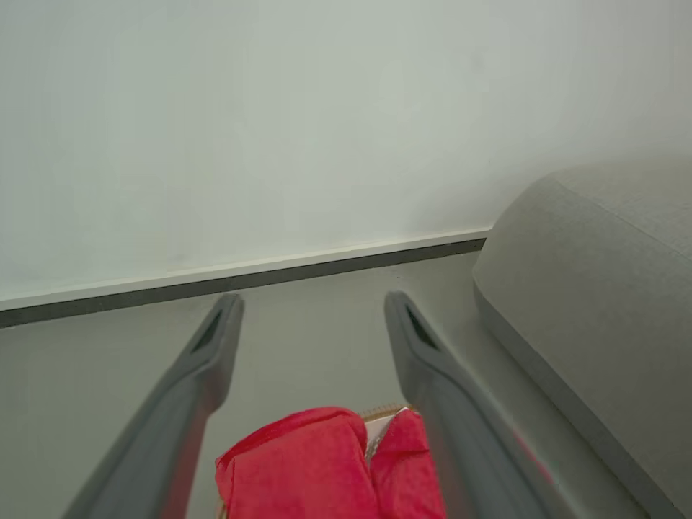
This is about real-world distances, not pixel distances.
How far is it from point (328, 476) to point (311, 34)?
57.0 centimetres

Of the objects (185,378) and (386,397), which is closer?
(185,378)

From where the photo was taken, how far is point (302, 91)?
1.811 ft

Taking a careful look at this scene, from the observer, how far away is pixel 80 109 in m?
0.44

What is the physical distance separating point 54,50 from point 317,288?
1.907ft

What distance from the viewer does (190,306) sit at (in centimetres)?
66.8

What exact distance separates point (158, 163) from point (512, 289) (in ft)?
1.95

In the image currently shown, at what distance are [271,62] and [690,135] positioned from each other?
3.796ft

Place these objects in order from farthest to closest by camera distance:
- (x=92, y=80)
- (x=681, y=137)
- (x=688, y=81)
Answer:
(x=681, y=137)
(x=688, y=81)
(x=92, y=80)

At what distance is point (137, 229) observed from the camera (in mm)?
569

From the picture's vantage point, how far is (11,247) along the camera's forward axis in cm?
49.6

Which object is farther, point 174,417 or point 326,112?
point 326,112

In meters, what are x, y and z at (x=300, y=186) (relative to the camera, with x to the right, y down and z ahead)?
(-0.084, -0.134, 0.649)

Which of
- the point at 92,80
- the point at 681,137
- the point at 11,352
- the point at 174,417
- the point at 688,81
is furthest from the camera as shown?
the point at 681,137

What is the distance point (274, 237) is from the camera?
0.69 metres

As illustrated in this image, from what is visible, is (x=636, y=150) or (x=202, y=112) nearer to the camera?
(x=202, y=112)

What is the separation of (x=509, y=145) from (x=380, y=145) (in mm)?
307

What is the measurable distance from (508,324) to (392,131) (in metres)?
0.39

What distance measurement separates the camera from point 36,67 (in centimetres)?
39.5

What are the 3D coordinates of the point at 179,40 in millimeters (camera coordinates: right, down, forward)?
(-219, -291, 448)

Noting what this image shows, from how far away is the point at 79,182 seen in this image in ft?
1.61

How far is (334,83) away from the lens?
1.857 feet

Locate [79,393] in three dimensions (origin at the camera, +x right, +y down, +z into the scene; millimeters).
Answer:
(-419, 212, 493)
